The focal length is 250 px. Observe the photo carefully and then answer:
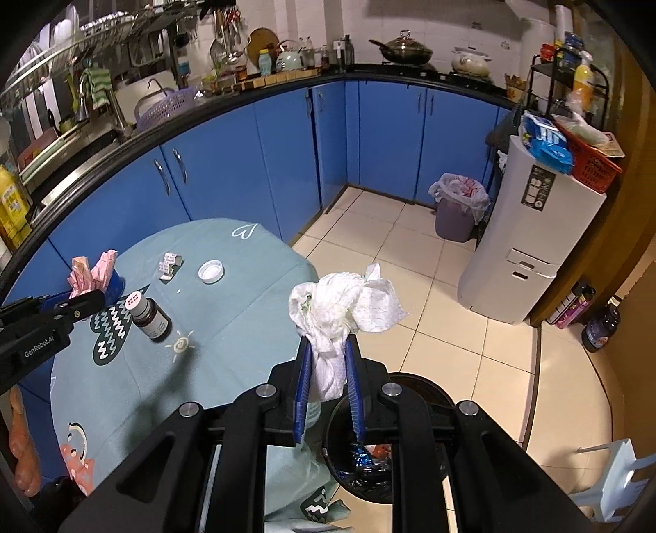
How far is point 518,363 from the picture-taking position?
0.78 metres

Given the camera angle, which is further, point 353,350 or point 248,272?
point 248,272

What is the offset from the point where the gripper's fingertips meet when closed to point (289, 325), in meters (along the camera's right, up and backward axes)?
(-0.048, -0.020, -0.169)

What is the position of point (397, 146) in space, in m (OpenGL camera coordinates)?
(0.396, 0.753, -1.257)

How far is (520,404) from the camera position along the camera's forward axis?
668 mm

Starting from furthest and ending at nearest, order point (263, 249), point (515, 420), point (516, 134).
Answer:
point (516, 134)
point (515, 420)
point (263, 249)

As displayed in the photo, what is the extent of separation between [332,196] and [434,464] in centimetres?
153.9

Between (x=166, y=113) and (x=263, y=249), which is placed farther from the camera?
(x=166, y=113)

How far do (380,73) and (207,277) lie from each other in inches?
54.89

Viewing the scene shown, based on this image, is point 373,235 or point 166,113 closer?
point 166,113

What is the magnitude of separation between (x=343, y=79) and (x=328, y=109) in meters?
0.25

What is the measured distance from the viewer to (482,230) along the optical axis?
1.18 m

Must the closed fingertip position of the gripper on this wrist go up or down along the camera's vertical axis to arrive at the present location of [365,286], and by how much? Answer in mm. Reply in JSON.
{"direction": "up", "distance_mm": 32}

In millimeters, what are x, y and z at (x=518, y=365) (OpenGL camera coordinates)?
(785, -358, -774)

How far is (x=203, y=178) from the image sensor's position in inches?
26.21

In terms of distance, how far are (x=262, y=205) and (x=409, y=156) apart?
882 millimetres

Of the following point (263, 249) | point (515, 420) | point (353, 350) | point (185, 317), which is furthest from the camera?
point (515, 420)

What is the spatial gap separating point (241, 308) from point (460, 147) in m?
1.32

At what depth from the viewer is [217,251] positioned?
404 millimetres

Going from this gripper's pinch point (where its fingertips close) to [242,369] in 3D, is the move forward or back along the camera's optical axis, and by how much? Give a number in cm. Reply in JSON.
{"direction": "forward", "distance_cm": 13.3}

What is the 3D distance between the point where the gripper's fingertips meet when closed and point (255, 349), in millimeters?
179

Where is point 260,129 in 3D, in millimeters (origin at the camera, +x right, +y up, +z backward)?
(-246, 545, -782)

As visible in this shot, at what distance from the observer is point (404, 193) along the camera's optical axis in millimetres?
1467

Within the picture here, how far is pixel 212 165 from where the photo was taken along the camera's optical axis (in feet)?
2.21

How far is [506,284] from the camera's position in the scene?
79.0 centimetres

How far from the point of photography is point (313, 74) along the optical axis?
88.6cm

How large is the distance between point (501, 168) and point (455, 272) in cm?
54.8
